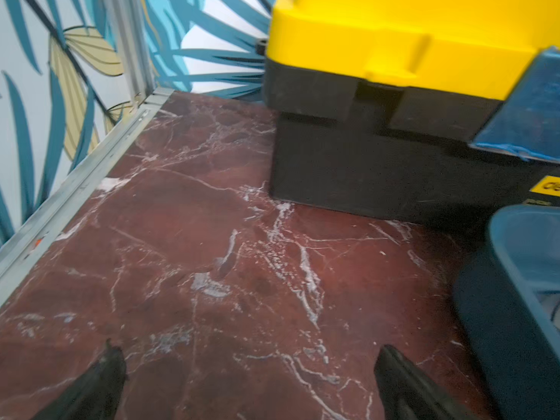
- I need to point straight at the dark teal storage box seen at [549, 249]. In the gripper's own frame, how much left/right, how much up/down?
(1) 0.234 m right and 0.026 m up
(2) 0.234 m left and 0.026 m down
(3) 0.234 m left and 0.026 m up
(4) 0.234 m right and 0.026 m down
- 4
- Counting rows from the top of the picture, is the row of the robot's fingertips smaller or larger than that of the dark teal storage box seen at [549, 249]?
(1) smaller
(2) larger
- 2
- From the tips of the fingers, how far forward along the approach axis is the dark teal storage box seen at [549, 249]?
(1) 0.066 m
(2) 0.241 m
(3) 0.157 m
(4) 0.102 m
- 4
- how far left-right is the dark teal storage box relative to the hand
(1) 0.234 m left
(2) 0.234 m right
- 2
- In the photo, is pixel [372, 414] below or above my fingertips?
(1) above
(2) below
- 2
